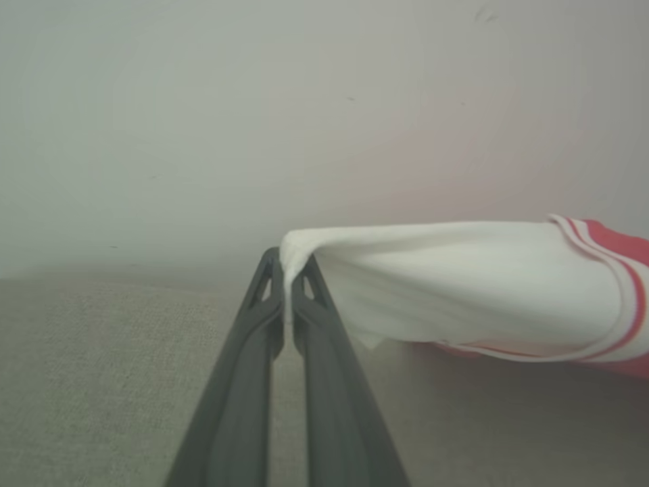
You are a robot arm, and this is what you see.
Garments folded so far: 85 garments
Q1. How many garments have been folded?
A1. So far, 85 garments have been folded.

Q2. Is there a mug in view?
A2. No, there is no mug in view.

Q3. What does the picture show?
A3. A dark gripper is pinching the end of a piece of white fabric with red parts and striped trim.

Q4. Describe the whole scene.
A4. Dark gripper jaws reach up from the bottom of the view and hold a white piece of cloth that extends to the right, where it meets red fabric and striped trim. Below is a plain greyish textured surface, and behind it is a pale, smooth upright surface with a few faint marks.

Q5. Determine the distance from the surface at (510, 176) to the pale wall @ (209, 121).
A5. 34.5 centimeters.

